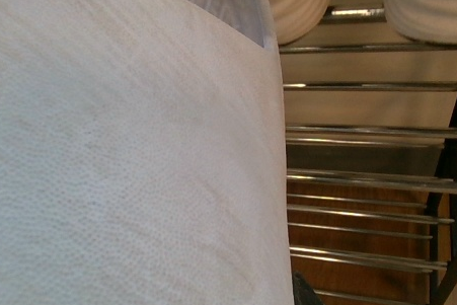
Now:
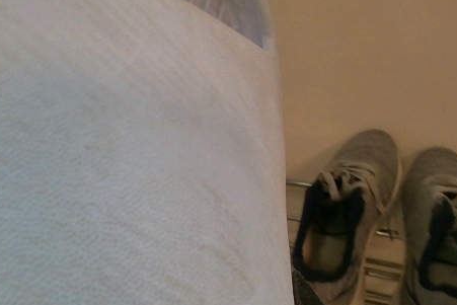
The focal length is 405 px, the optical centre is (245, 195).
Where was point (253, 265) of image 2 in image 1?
moved
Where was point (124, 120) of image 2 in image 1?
moved
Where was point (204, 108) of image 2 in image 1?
moved
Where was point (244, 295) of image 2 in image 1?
moved
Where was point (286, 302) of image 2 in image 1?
on the gripper
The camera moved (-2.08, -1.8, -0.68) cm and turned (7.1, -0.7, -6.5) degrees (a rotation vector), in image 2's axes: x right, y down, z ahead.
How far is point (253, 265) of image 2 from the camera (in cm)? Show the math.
Same point in image 1: it moved, so can't triangulate
Depth by eye ≈ 6.9 cm
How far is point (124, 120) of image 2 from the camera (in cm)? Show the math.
Same point in image 1: it moved, so can't triangulate
Depth by eye ≈ 6.1 cm
